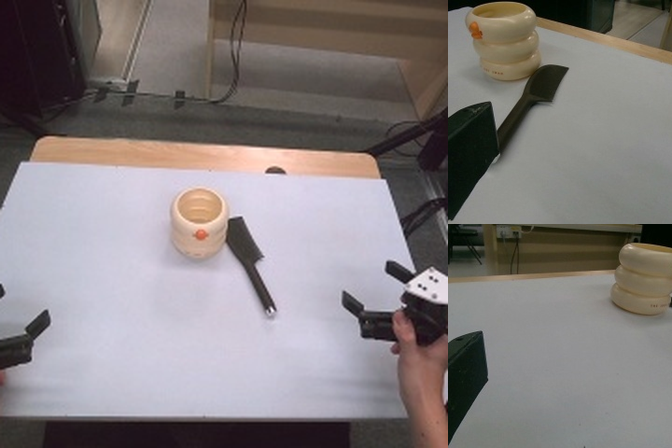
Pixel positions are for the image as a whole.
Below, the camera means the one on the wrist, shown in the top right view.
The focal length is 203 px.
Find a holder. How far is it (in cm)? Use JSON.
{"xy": [505, 42], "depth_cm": 30.0}
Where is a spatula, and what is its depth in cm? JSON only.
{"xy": [529, 99], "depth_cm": 29.5}
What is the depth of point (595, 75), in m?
0.366
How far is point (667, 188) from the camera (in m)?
0.210
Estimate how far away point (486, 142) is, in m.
0.080
